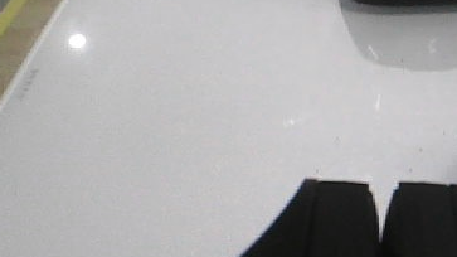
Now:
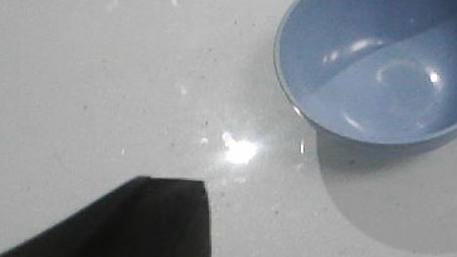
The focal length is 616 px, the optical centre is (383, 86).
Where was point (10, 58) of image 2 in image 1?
[270, 120]
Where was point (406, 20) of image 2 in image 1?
out of view
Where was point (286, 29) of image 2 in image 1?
out of view
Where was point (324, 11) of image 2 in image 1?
out of view
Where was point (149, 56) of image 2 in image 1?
[373, 143]
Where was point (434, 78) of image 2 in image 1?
out of view
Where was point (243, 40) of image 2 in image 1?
[449, 149]
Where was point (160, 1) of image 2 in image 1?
[388, 103]
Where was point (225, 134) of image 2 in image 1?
hidden
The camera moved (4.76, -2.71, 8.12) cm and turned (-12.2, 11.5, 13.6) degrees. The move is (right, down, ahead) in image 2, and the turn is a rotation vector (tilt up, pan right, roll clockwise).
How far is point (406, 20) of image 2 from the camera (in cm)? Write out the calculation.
Match in image 1: out of view, so can't triangulate
Depth ≈ 40.9 cm
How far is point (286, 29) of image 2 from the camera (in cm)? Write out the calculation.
Match in image 1: out of view, so can't triangulate
Depth ≈ 36.4 cm
